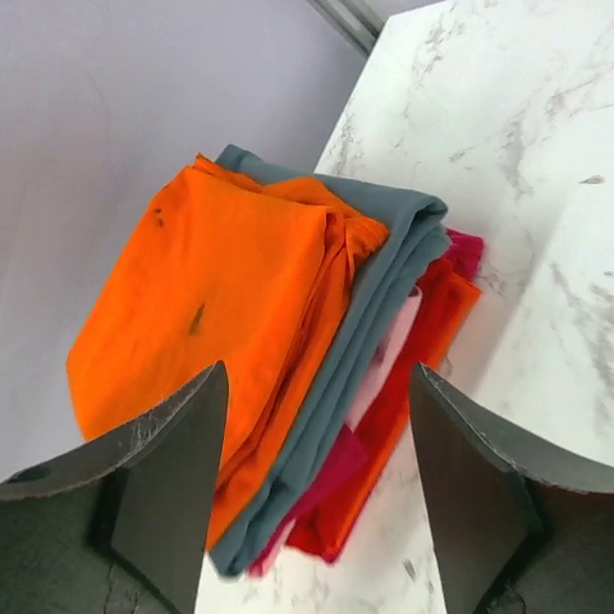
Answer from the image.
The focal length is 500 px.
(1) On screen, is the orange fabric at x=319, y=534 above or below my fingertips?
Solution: below
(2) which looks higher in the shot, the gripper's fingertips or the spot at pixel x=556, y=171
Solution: the spot at pixel x=556, y=171
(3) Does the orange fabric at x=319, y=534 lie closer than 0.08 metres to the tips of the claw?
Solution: no
